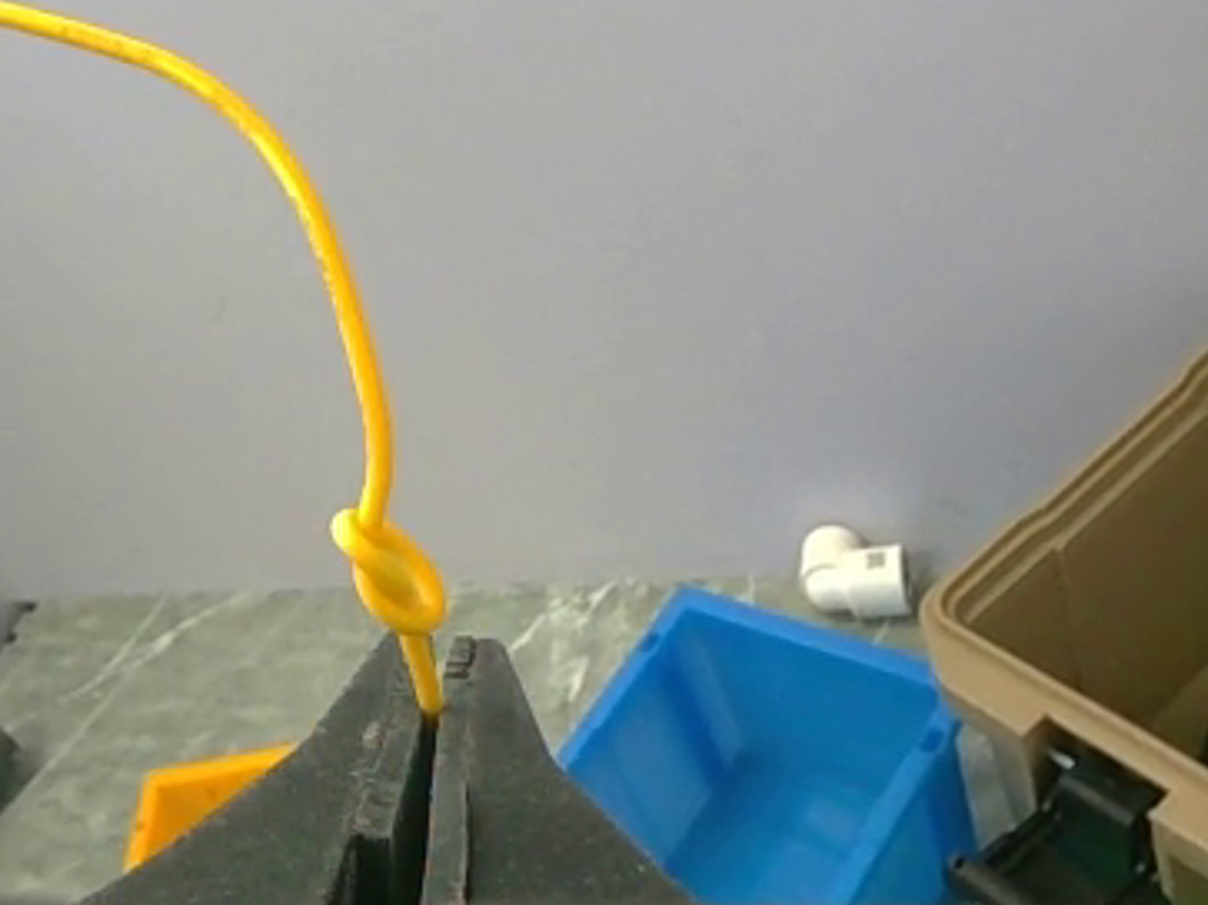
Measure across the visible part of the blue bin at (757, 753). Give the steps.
Physical size ≈ 17.2 cm
Opposite edges: (590, 712), (972, 828)
Apparent size = sqrt((972 - 590)^2 + (828 - 712)^2) = 399 px
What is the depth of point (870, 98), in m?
0.625
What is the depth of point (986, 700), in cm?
51.7
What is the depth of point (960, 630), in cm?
53.8
